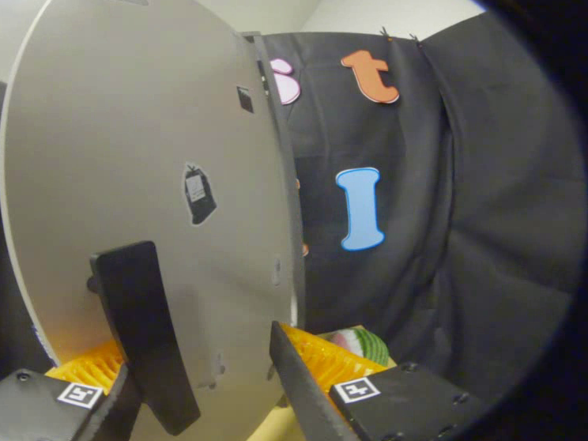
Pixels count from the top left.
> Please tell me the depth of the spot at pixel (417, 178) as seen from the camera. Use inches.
about 34.0 in
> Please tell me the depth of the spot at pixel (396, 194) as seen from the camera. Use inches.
about 34.7 in
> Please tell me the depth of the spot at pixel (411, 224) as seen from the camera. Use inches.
about 35.2 in
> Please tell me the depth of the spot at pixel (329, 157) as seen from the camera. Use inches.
about 34.0 in
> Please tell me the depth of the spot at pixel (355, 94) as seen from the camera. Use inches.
about 32.5 in
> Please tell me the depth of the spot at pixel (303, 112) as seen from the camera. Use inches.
about 33.2 in
